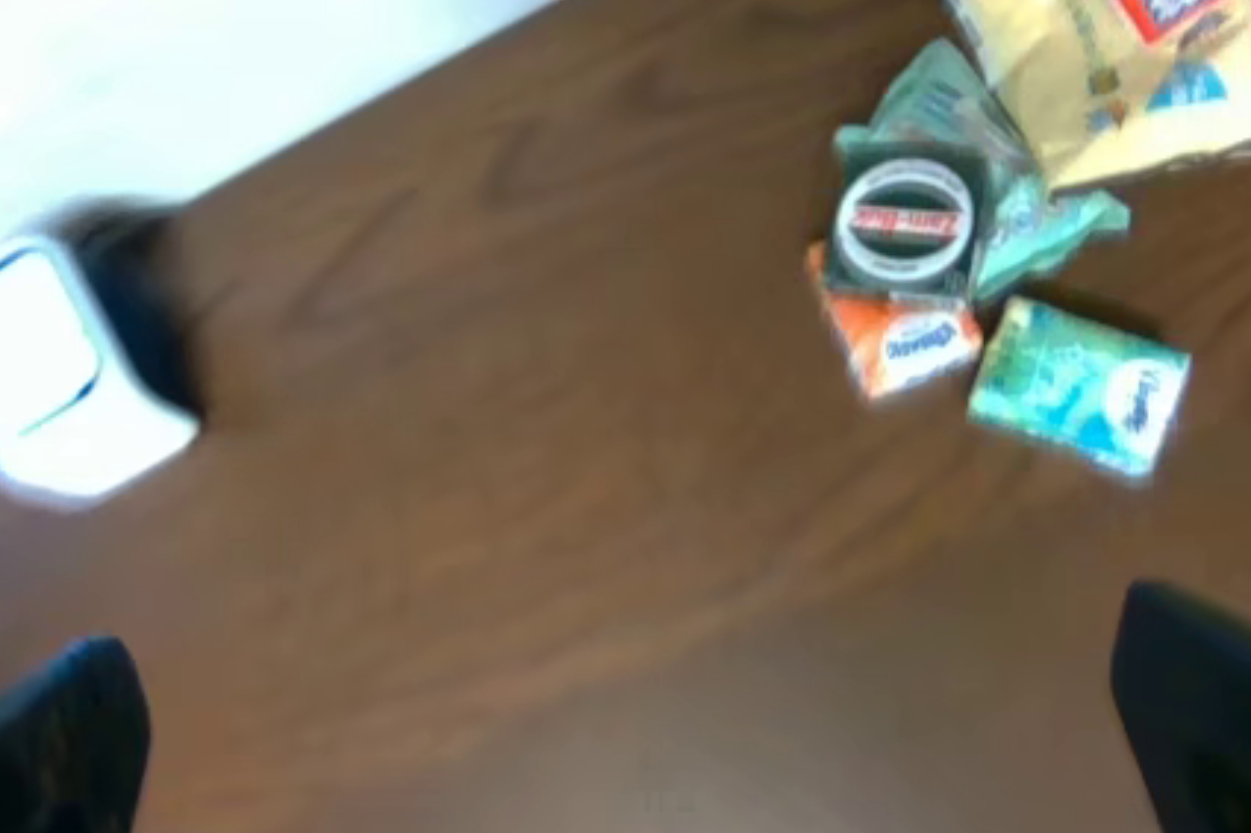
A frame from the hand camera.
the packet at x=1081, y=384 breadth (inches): 2.0
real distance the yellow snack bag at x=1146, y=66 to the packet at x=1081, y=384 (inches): 5.3
